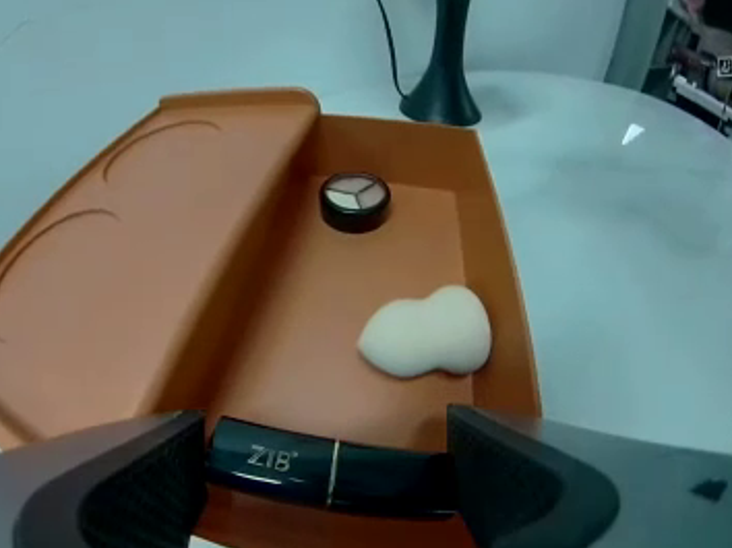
The camera sees the makeup sponge at a depth of 0.136 m.
The span of the round compact from edge to edge is 0.045 m.
